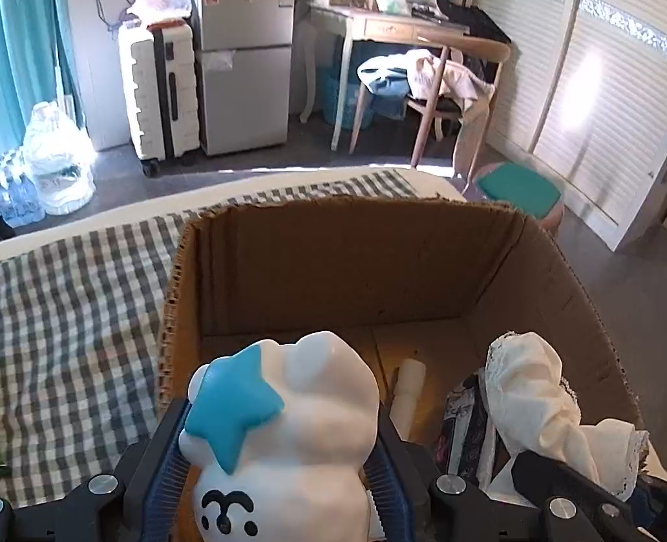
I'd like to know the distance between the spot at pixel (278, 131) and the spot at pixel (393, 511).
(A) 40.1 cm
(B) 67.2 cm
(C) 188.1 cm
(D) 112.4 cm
C

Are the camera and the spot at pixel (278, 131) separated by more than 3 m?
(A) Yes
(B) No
B

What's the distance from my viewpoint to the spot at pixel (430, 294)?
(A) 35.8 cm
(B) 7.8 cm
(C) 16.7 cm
A

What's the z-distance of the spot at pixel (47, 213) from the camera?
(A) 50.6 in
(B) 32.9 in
A

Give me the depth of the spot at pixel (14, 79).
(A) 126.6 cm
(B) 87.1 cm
A

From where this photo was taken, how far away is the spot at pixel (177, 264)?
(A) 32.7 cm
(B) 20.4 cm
B

